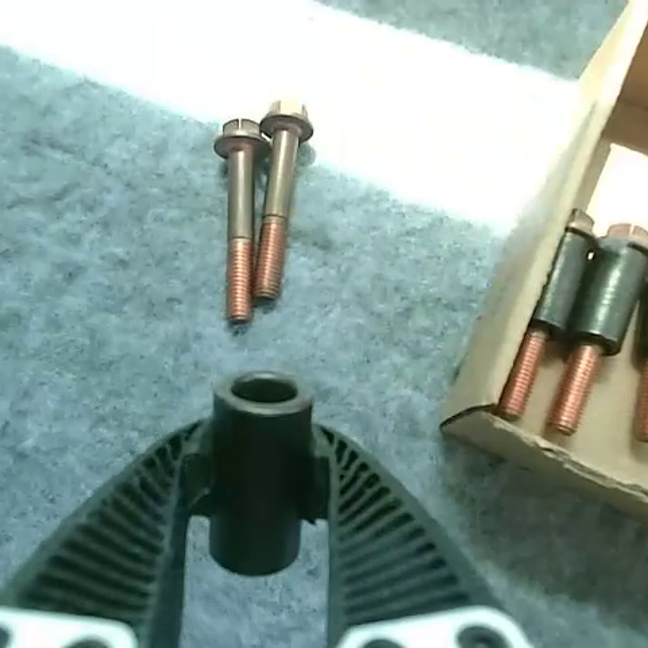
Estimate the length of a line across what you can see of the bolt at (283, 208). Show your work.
Actual size ≈ 7.0 cm
Opposite edges: (280, 291), (287, 100)
Size in the image = √((287 - 280)² + (291 - 100)²) = 191 px
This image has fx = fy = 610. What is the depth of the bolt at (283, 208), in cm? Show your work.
Depth = focal length · actual size / size in the image = 610 · 7.0 / 191 = 22.4 cm
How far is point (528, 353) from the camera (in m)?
0.198
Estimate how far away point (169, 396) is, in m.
0.206
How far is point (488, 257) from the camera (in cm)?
22.0
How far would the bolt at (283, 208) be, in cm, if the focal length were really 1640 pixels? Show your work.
Depth = focal length · actual size / size in the image = 1640 · 7.0 / 191 = 60.1 cm
